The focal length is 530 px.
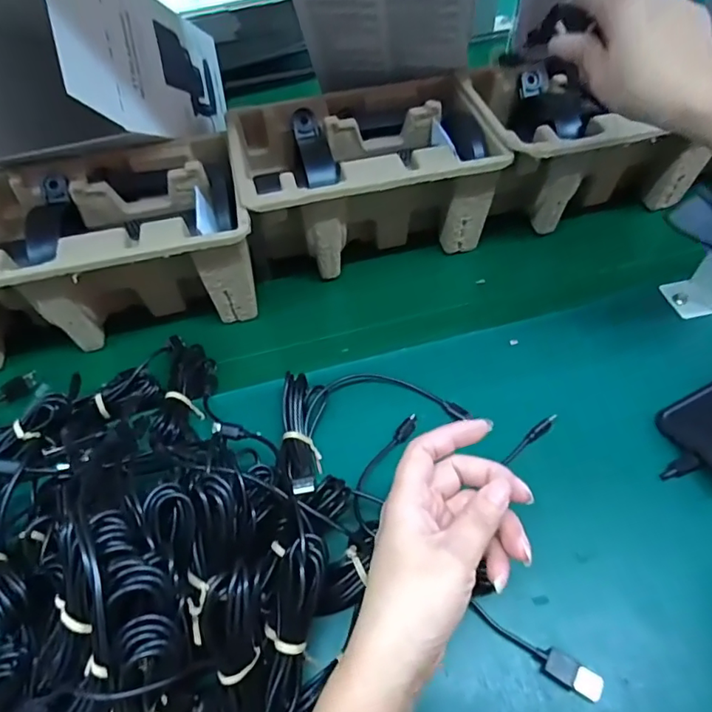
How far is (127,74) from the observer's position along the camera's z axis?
396 mm

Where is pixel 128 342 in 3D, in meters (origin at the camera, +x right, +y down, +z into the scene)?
(-0.213, -0.013, 0.492)

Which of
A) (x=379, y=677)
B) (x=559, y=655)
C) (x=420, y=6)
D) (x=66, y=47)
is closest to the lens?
(x=379, y=677)

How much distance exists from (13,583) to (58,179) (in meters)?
0.323

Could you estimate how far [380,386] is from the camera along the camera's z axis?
415mm

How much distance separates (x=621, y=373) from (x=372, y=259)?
25.0 cm

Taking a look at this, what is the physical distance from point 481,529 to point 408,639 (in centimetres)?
6.2

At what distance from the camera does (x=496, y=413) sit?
1.429 ft

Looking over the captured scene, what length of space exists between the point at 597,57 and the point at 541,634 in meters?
0.366

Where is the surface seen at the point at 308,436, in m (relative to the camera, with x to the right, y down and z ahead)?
(-0.036, 0.060, 0.393)

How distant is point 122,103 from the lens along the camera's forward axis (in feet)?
1.271

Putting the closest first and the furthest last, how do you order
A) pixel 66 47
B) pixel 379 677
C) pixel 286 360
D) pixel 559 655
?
pixel 379 677
pixel 559 655
pixel 66 47
pixel 286 360

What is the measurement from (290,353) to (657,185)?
398mm

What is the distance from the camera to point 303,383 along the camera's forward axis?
1.362ft

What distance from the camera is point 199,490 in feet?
0.872

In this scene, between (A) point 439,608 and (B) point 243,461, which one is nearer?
(A) point 439,608

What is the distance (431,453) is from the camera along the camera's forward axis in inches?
11.65

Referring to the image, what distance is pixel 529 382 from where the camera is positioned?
0.439 metres

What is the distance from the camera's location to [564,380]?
1.434 feet

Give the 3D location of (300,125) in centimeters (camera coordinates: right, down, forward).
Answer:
(-5.0, -20.8, 47.7)

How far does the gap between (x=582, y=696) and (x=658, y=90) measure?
13.92 inches

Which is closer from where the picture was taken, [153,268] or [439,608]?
[439,608]

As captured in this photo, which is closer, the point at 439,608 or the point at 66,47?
the point at 439,608
